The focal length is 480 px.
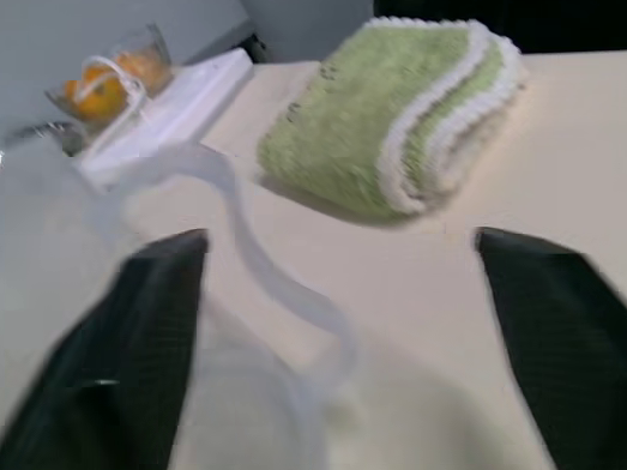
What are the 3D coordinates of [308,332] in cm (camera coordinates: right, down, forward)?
(-0.2, 3.8, 18.9)

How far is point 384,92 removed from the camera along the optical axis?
0.784 ft

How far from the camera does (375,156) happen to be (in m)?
0.207

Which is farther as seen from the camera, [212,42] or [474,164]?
[212,42]

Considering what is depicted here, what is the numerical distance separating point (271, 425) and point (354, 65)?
0.669ft

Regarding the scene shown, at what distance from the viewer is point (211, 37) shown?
860 millimetres

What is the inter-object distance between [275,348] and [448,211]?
9.3cm

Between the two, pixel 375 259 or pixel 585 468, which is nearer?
pixel 585 468

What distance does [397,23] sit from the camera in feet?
0.907

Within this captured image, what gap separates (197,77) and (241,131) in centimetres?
12.9

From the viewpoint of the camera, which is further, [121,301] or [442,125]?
[442,125]

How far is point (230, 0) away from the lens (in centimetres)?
85.7

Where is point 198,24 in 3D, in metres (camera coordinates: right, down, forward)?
(-0.211, -0.386, 0.840)

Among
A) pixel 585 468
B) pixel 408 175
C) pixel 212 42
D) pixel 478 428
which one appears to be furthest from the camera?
pixel 212 42

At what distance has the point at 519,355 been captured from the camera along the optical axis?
85mm

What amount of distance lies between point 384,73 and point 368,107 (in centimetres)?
2.9

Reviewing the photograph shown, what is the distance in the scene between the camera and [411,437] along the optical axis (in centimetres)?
14.1

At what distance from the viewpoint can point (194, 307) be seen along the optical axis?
3.58 inches

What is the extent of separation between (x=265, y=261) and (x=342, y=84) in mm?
113

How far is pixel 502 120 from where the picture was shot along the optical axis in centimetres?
22.2

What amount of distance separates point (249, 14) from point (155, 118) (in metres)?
0.561

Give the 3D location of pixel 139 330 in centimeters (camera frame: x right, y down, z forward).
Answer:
(-2.4, 1.3, 6.5)

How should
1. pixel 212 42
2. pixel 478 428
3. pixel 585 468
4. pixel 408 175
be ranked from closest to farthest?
pixel 585 468 → pixel 478 428 → pixel 408 175 → pixel 212 42
